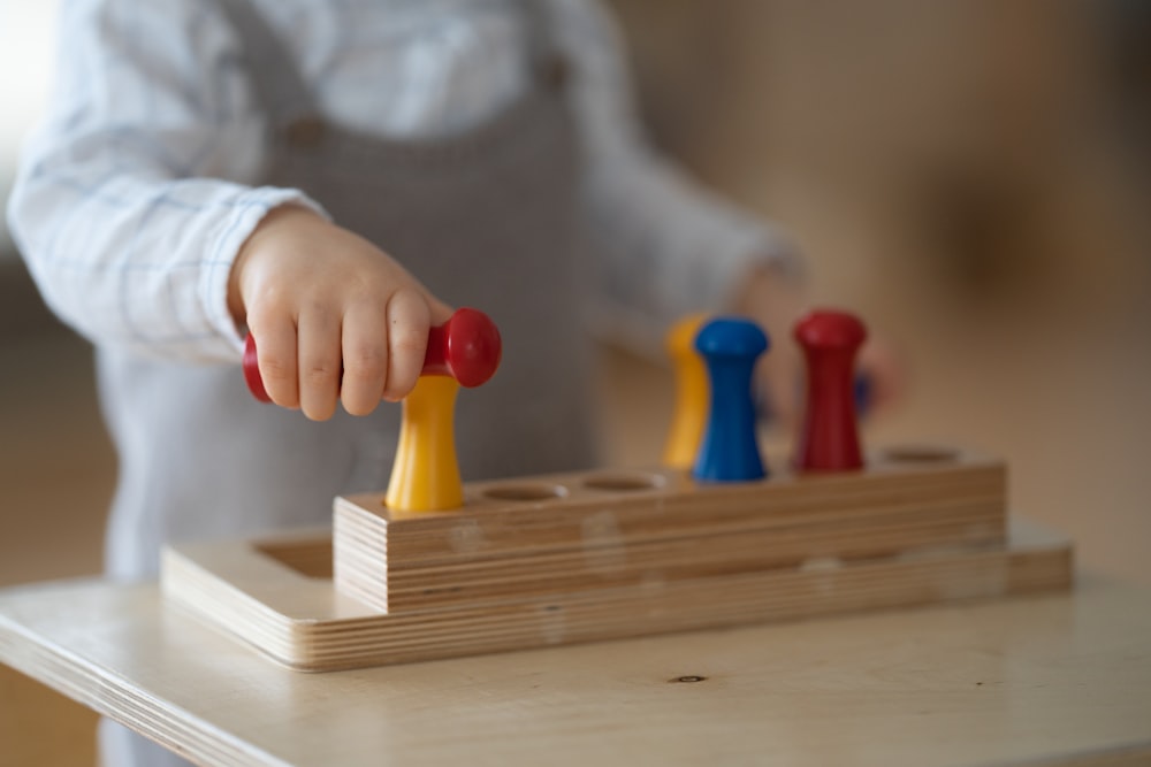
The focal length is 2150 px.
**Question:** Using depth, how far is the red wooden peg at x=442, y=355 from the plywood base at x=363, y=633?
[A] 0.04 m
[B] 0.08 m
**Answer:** B

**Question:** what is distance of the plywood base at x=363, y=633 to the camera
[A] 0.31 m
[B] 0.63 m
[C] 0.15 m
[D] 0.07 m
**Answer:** B

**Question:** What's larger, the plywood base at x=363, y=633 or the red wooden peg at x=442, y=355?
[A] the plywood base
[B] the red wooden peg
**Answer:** A

